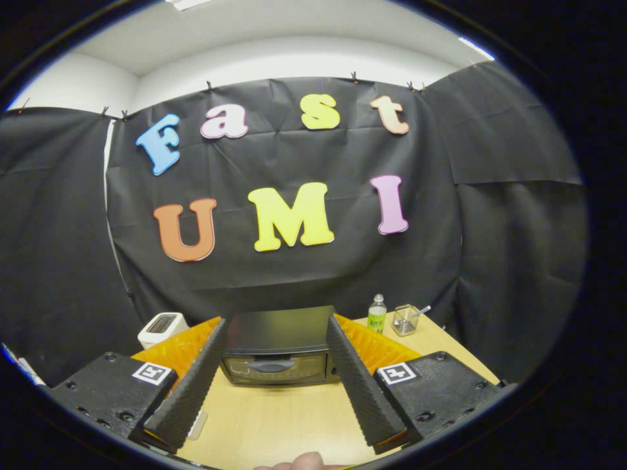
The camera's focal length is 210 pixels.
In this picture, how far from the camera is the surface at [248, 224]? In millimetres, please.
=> 848
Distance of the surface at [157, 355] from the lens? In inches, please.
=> 2.7
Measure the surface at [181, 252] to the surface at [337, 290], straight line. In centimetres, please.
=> 72.5
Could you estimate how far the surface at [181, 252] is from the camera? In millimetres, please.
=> 780
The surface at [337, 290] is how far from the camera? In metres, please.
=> 0.913
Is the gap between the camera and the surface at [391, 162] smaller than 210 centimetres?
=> Yes.
